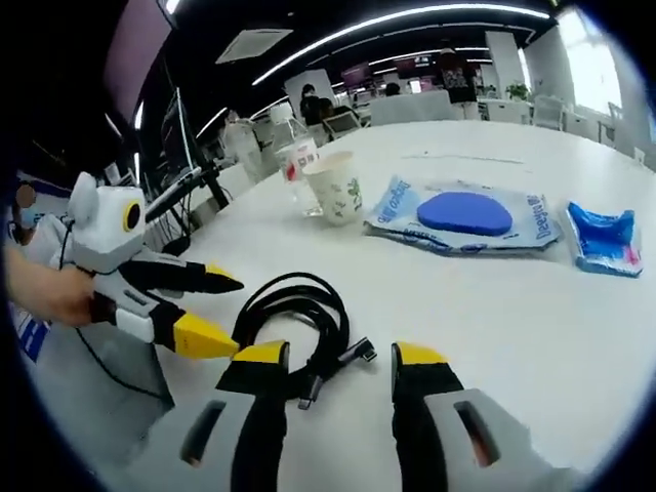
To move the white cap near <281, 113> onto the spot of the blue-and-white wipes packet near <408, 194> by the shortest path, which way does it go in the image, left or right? Right.
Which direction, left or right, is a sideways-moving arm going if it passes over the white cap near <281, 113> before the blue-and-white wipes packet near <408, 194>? Right.
